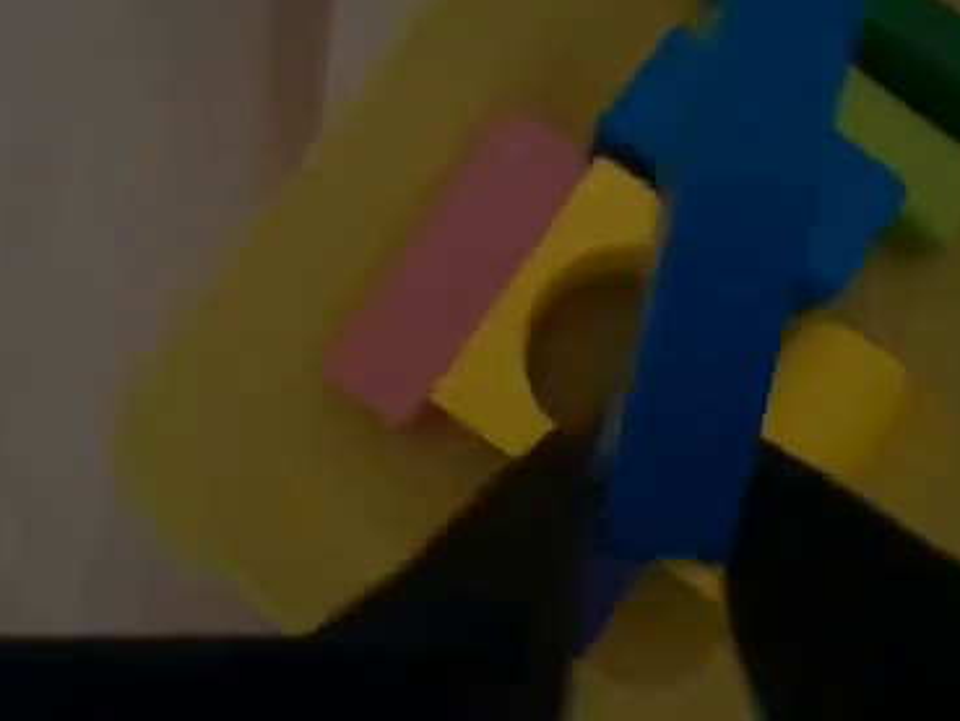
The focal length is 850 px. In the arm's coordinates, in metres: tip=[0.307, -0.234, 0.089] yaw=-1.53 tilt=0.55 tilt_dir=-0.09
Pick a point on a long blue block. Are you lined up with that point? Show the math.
Long blue block: at (724, 243)
Where the gripper would land: (655, 474)
Offset right in the image: about 0.003 m
Offset up in the image: about 0.022 m
Image right, in the arm's axes = (cos(yaw), sin(yaw)) = (cos(-1.53), sin(-1.53)) = (0.041, -0.999)
Image up, in the arm's axes = (-sin(yaw), cos(yaw)) = (0.999, 0.041)
Move = offset right * image right + offset up * image up = 0.003 * (0.041, -0.999) + 0.022 * (0.999, 0.041) = (0.022, -0.002) m
Target = tip + move = (0.307, -0.234) + (0.022, -0.002) = (0.329, -0.236) m
Length of the move = sqrt(0.022^2 + (-0.002)^2) = 0.022 m
Lined up (within 0.02 m)? 0.022 >= 0.02, so no
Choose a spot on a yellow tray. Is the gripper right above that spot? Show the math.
Yellow tray: at (261, 451)
Where the gripper would land: (655, 474)
Offset right in the image: about -0.076 m
Offset up in the image: about 0.007 m
Image right, in the arm's axes = (cos(yaw), sin(yaw)) = (cos(-1.53), sin(-1.53)) = (0.041, -0.999)
Image up, in the arm's axes = (-sin(yaw), cos(yaw)) = (0.999, 0.041)
Move = offset right * image right + offset up * image up = -0.076 * (0.041, -0.999) + 0.007 * (0.999, 0.041) = (0.004, 0.076) m
Target = tip + move = (0.307, -0.234) + (0.004, 0.076) = (0.311, -0.158) m
Length of the move = sqrt(0.004^2 + 0.076^2) = 0.076 m
Lined up (within 0.02 m)? 0.076 >= 0.02, so no
